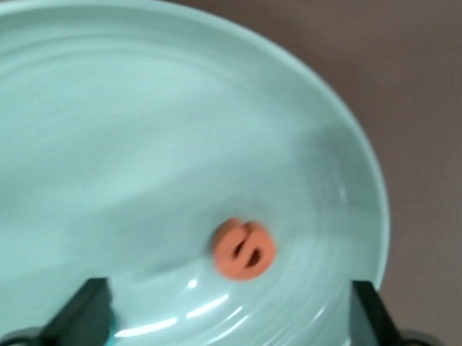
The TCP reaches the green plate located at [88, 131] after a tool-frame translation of 0.05 m left, 0.06 m up and 0.01 m back.
